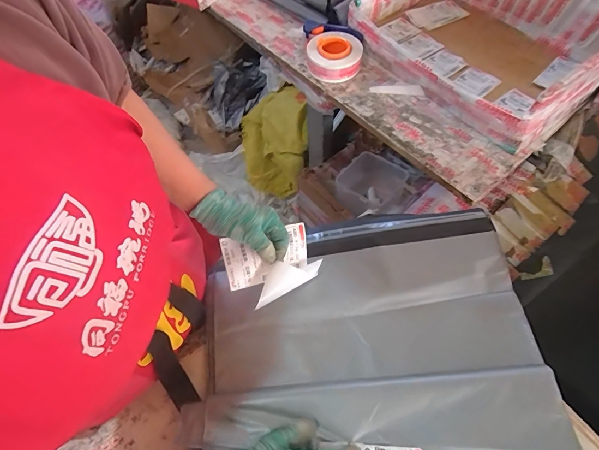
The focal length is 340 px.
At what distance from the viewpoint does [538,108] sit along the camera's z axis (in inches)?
23.26

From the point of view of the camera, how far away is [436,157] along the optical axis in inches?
27.23

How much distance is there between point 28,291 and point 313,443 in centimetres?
37.4

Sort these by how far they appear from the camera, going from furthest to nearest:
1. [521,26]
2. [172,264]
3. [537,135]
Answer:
1. [521,26]
2. [537,135]
3. [172,264]

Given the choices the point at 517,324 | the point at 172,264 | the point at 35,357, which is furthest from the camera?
the point at 517,324

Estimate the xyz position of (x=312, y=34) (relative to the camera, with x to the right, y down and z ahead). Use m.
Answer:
(0.031, -0.462, 0.821)

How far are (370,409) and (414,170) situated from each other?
638 mm

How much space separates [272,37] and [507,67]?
0.60 metres

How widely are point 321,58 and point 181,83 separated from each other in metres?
1.06

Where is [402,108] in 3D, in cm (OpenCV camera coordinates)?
(23.0, -26.0, 75.6)

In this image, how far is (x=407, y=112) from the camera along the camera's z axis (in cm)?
74.8

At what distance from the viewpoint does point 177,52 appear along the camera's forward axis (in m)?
1.65

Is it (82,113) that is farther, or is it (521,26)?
(521,26)

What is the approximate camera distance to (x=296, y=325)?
0.52m

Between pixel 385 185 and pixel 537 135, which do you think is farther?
pixel 385 185

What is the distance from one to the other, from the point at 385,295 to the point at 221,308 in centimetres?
26.1

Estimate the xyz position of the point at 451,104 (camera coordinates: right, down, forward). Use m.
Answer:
(0.317, -0.251, 0.704)

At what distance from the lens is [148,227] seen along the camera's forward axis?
314 mm

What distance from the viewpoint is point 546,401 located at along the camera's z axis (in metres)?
0.43

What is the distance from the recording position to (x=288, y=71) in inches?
35.62

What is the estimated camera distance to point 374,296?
53.8 cm

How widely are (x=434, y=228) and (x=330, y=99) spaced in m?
0.40

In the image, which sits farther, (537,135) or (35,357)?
(537,135)
